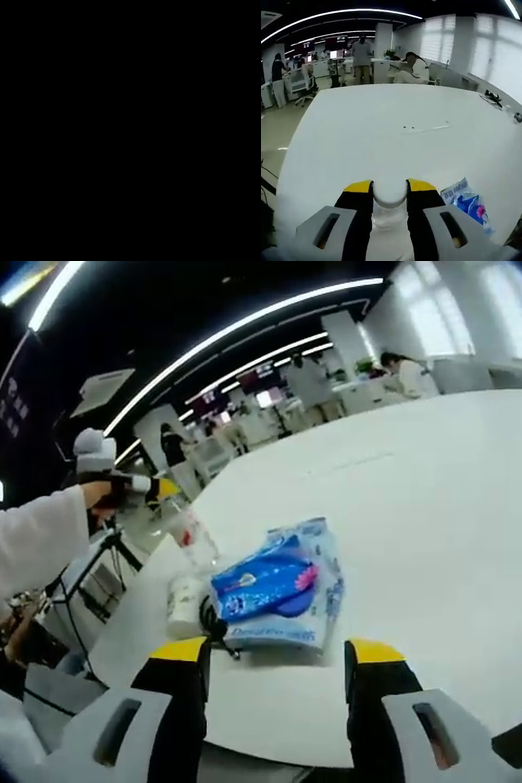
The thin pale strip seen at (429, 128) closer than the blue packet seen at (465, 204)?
Nope
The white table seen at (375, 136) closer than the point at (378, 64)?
Yep
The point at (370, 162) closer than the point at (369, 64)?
Yep
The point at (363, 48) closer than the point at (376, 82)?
Yep
